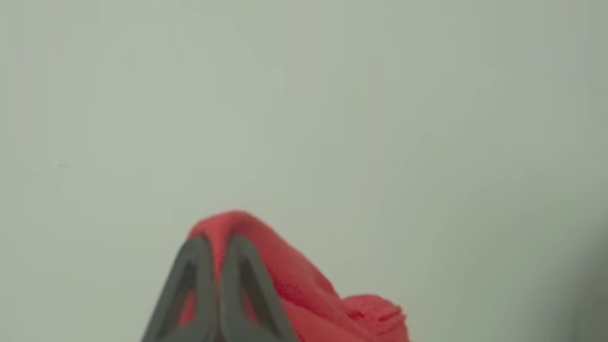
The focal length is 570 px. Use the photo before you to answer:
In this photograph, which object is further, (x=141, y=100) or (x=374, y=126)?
(x=374, y=126)

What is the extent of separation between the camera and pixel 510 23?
605 millimetres

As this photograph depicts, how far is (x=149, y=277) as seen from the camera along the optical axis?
0.407 metres

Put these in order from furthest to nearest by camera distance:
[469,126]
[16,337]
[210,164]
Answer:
1. [469,126]
2. [210,164]
3. [16,337]

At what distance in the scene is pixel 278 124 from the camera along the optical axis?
46.3 cm

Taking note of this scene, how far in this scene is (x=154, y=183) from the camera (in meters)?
0.406

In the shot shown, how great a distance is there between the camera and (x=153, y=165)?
0.405 metres

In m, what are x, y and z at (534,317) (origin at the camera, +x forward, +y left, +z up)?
(0.643, -0.245, -0.158)

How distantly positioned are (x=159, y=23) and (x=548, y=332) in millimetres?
533

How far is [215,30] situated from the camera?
42.6 centimetres

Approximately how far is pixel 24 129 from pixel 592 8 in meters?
0.617

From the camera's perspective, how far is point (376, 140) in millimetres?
517

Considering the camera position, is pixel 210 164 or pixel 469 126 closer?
pixel 210 164

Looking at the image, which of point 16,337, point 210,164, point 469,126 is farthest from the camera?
point 469,126

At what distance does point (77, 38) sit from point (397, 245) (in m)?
0.331

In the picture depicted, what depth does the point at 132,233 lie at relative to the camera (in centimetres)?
39.8

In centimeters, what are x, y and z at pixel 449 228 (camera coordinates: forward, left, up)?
(57.0, -13.8, -5.7)

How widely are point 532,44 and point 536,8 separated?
39mm

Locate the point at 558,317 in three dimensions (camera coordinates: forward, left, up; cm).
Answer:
(66.5, -27.9, -16.2)

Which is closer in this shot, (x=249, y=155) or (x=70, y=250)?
(x=70, y=250)

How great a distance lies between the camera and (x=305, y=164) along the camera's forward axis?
1.568 feet

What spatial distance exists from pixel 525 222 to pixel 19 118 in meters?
0.507

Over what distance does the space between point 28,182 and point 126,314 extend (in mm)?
119
